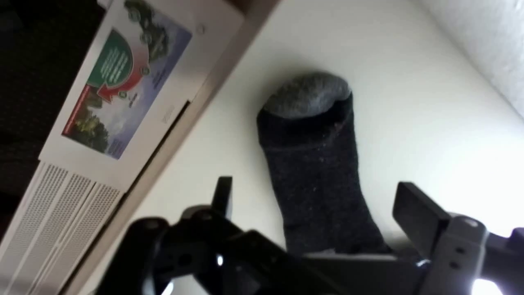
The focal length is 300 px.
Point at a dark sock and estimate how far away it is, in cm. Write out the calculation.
Pixel: (319, 171)
Opposite edges: (271, 182), (358, 160)
Apparent size = sqrt((358 - 271)^2 + (182 - 160)^2) = 90 px
True size: about 7.0 cm
Depth = focal length * true size / apparent size = 300 * 7.0 / 90 = 23.3 cm
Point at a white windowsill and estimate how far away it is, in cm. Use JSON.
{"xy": [393, 102], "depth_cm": 22.5}
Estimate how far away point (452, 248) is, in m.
0.090
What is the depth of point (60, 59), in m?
0.803
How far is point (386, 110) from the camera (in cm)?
22.8
